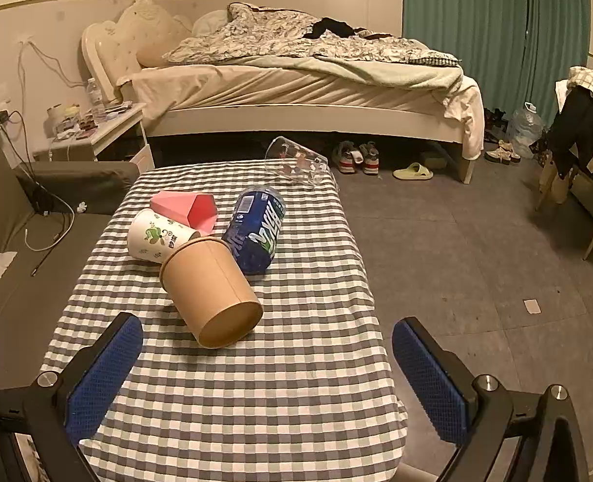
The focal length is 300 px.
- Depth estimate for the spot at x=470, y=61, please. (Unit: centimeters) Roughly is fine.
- 233cm
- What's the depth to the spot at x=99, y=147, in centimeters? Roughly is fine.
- 96cm
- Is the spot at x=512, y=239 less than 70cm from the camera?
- No
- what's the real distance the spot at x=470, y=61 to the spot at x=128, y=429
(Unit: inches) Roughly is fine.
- 140in
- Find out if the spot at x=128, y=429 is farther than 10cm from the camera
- Yes
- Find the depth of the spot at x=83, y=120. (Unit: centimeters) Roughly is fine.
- 101cm
